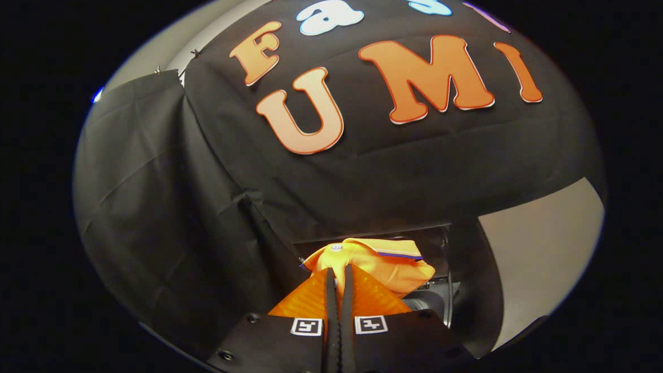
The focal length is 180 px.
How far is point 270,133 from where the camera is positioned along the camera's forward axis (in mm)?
671

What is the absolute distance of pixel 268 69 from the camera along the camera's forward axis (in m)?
0.507

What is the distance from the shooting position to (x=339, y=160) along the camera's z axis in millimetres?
647

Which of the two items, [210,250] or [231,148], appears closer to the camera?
[210,250]

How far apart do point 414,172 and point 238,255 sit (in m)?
0.808

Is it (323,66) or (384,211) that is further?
(384,211)

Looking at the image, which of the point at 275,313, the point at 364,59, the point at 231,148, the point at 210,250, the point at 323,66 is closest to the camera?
the point at 275,313

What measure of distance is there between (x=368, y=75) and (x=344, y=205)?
568 mm

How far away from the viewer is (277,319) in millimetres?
61

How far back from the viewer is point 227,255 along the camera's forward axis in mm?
649

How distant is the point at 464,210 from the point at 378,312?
71.7 centimetres

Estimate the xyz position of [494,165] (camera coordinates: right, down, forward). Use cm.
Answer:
(56.6, -9.5, 45.2)

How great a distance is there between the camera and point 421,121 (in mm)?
474

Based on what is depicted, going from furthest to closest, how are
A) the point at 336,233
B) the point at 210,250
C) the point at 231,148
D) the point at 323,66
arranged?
the point at 336,233 > the point at 231,148 > the point at 210,250 > the point at 323,66

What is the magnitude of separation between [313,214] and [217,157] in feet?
1.786

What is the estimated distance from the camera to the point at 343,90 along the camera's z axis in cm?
49.0

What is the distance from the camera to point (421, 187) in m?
0.600

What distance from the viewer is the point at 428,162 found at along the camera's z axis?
542mm

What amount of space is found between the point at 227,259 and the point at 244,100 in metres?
0.766

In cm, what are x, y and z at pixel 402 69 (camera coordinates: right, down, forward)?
(19.5, -38.7, 39.2)

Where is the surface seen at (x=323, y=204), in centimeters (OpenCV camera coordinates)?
(-3.3, 8.8, 79.6)

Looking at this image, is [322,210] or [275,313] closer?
[275,313]

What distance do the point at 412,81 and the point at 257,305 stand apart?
1205mm
